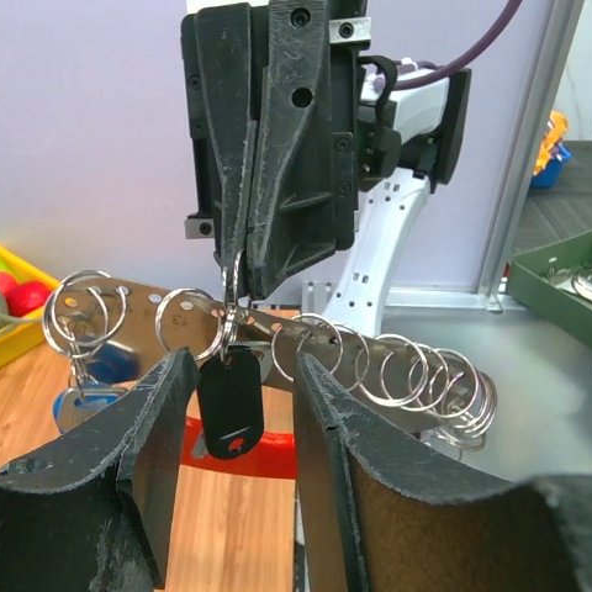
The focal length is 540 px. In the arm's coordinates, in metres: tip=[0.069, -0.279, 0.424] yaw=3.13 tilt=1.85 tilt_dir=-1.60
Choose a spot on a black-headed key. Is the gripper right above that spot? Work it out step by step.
Black-headed key: pixel (231, 379)
Spot straight below the gripper: (243, 428)
Error right in the image ~ -0.003 m
Error up in the image ~ 0.008 m
Image right, in the arm's axes = (cos(yaw), sin(yaw)) = (cos(3.13), sin(3.13)) = (-1.000, 0.012)
Image up, in the arm's axes = (-sin(yaw), cos(yaw)) = (-0.012, -1.000)
Move = error right * image right + error up * image up = -0.003 * (-1.000, 0.012) + 0.008 * (-0.012, -1.000) = (0.003, -0.008) m
Target = tip + move = (0.069, -0.279) + (0.003, -0.008) = (0.072, -0.287) m
Distance to move = sqrt(0.003**2 + (-0.008)**2) = 0.009 m
Lined up (within 0.02 m)? 0.009 < 0.02, so yes
